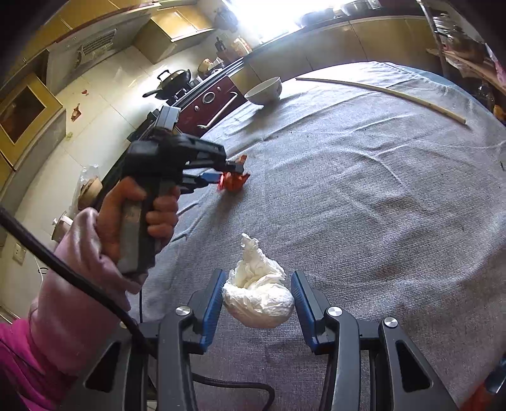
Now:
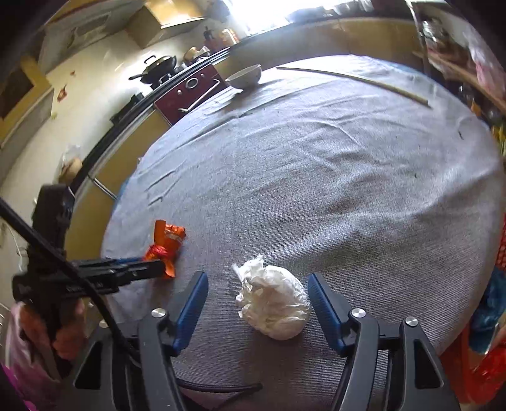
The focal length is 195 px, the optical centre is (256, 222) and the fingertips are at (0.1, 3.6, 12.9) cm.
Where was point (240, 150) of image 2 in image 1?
[270, 186]
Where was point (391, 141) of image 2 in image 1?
[437, 180]
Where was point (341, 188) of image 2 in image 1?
[387, 248]
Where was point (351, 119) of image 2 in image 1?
[391, 150]
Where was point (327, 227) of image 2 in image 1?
[371, 297]
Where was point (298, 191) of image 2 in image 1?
[339, 249]
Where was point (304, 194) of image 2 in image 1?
[347, 253]
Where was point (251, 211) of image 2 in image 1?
[288, 270]
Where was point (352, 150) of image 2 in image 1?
[398, 195]
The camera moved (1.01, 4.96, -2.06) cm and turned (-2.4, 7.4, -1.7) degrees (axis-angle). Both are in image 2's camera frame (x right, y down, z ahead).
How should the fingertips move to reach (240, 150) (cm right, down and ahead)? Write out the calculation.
Same point in image 1: (270, 186)
Lens distortion: too large to triangulate
Depth ≈ 27.9 cm
Right of the camera ≈ -2.4 cm
Down from the camera ≈ -10.9 cm
From the fingertips = (right, down, depth) - fingertips = (-2.4, -10.9, 27.9) - (0.1, 3.6, 12.9) = (-2.5, -14.5, 15.0) cm
Between the fingers? no
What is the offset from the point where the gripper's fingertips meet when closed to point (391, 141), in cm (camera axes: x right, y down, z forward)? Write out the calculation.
Same point in image 1: (437, 180)
Lens distortion: too large to triangulate
Depth ≈ 16.5 cm
Right of the camera ≈ 15.1 cm
Down from the camera ≈ -9.1 cm
From the fingertips = (right, down, depth) - fingertips = (15.1, -9.1, 16.5) - (0.1, 3.6, 12.9) = (15.0, -12.7, 3.6) cm
Between the fingers? no
